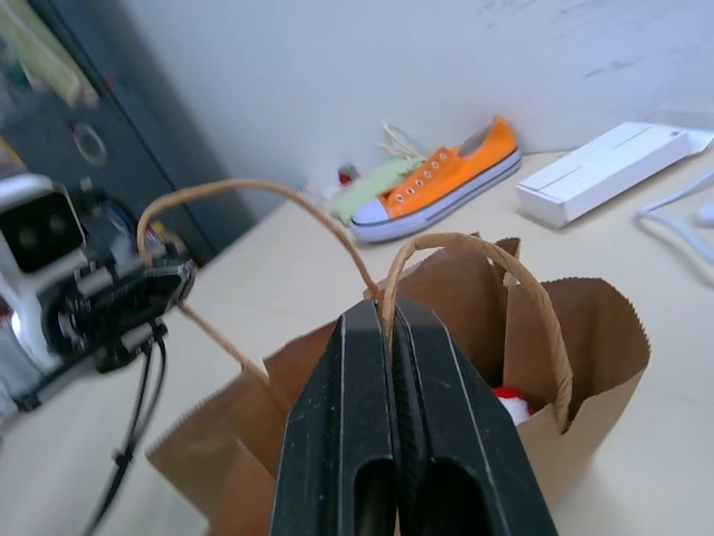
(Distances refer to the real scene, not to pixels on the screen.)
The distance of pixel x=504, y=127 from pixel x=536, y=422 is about 23.3 inches.
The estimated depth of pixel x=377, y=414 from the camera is 2.4 inches.
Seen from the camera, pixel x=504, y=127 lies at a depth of 26.1 inches.
